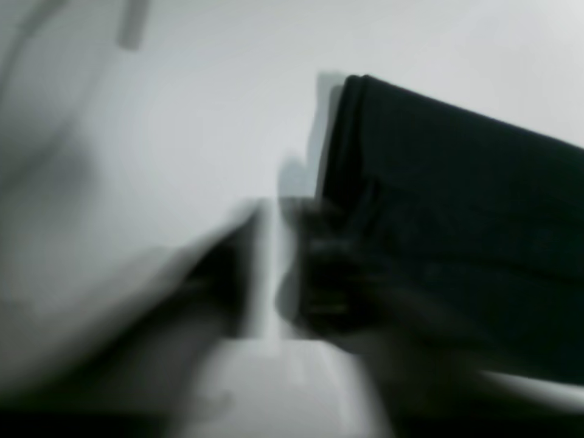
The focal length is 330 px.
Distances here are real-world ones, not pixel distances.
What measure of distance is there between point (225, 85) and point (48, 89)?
10.1 centimetres

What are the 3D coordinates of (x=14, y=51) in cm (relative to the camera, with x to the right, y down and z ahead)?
(-15.8, -9.6, 18.2)

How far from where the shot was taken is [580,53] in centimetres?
26.9

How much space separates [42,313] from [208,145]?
132 millimetres

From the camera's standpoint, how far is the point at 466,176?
213mm

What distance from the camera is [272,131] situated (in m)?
0.21

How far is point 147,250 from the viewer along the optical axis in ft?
0.62

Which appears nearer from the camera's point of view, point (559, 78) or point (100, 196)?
point (100, 196)

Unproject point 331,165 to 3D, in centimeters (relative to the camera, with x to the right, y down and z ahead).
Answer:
(2.3, -3.2, 20.0)

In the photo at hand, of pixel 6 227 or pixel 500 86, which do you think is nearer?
pixel 6 227

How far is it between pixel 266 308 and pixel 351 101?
0.14 meters

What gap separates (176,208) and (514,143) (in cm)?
22.1

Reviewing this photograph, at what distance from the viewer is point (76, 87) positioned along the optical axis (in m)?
0.19

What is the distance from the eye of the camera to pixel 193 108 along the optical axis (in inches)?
7.89

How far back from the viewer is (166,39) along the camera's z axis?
20.0 cm

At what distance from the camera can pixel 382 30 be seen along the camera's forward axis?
232 millimetres

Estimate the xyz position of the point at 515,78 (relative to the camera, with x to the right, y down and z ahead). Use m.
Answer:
(0.167, -0.106, 0.252)

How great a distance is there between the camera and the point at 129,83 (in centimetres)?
19.3

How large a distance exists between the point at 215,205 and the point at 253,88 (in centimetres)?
7.9

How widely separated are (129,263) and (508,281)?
231mm
